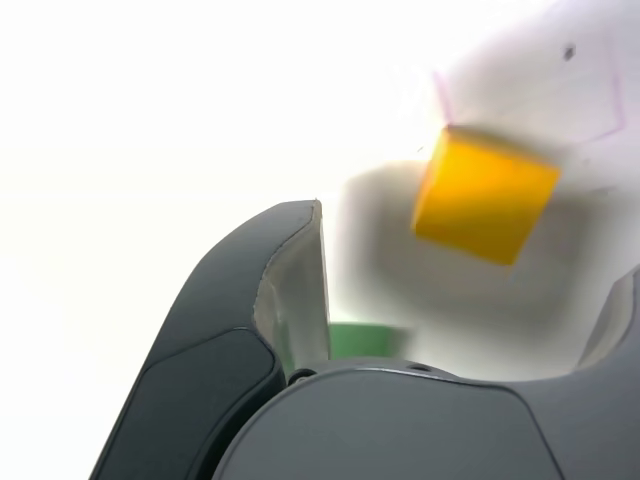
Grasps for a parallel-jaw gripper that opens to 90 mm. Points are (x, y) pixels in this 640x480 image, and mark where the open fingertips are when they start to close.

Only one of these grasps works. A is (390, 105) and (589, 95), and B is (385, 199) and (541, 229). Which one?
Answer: B

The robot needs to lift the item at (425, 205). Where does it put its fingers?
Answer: [[386, 180], [566, 190]]

